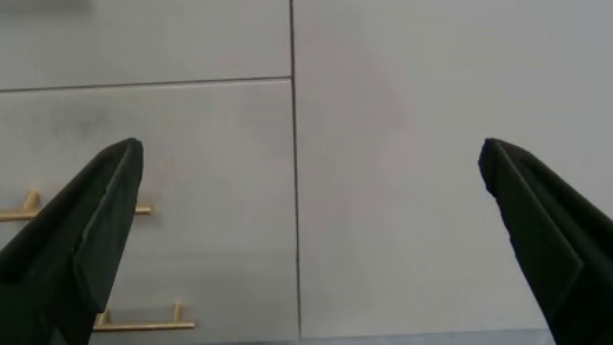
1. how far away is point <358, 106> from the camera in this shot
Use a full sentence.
From where the picture was taken, point <358, 106> is about 355 mm away.
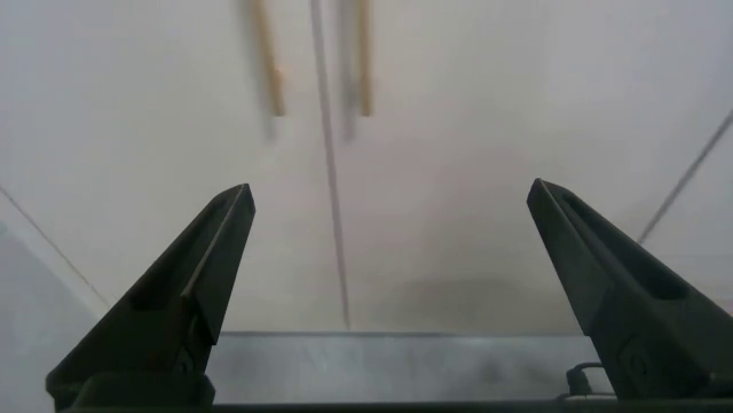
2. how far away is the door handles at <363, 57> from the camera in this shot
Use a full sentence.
From where the picture was taken, the door handles at <363, 57> is about 302 mm away.
